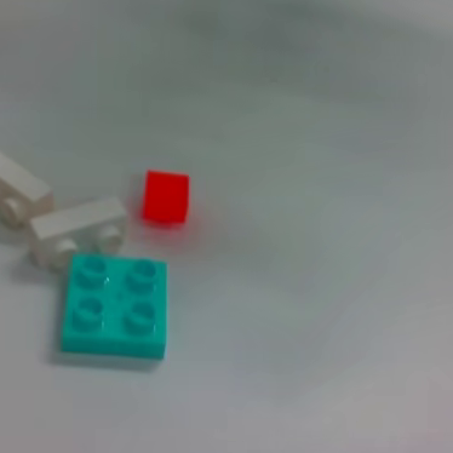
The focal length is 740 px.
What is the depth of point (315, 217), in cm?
27.1
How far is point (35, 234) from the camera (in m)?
0.237
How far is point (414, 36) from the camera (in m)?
0.365
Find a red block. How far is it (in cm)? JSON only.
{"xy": [167, 189], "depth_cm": 26.0}
